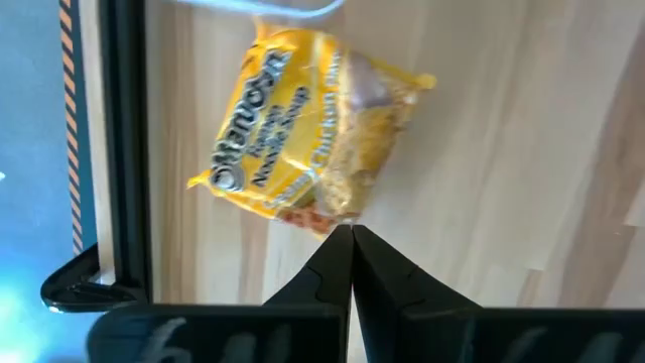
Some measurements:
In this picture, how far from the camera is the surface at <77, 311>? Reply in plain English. Along the camera's viewing axis, the surface at <77, 311> is 238 mm out.
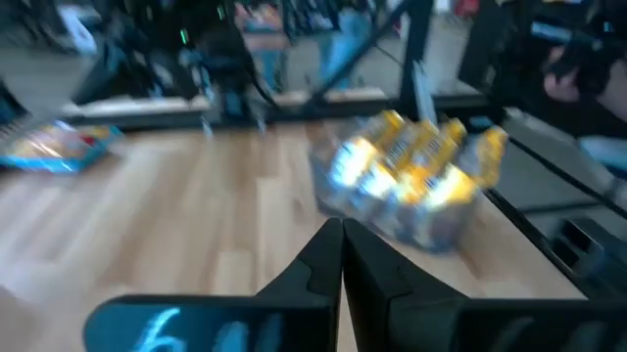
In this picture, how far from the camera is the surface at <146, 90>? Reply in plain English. Along the camera's viewing axis, the surface at <146, 90> is 362 mm out.
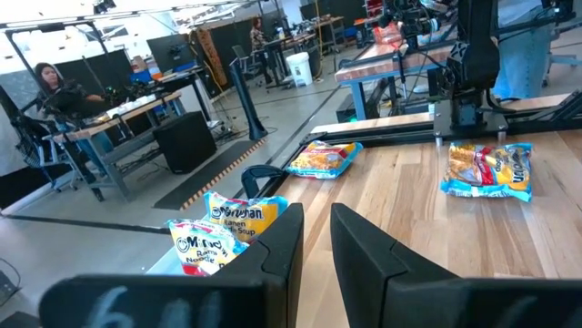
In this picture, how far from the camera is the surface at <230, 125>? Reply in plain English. Along the camera's viewing axis, the surface at <230, 125> is 4514 mm out.
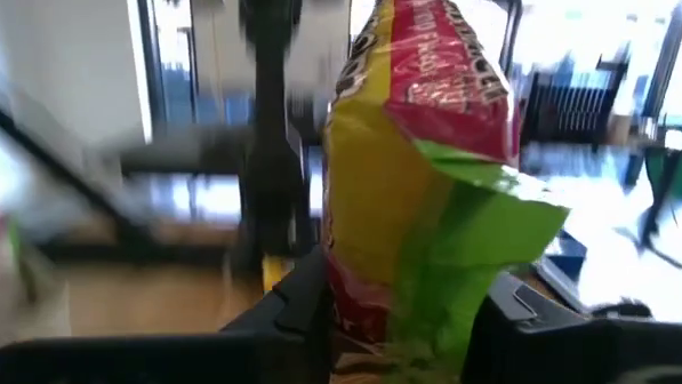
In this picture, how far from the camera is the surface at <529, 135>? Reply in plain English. Along the camera's viewing axis, the surface at <529, 135> is 1971 mm out.
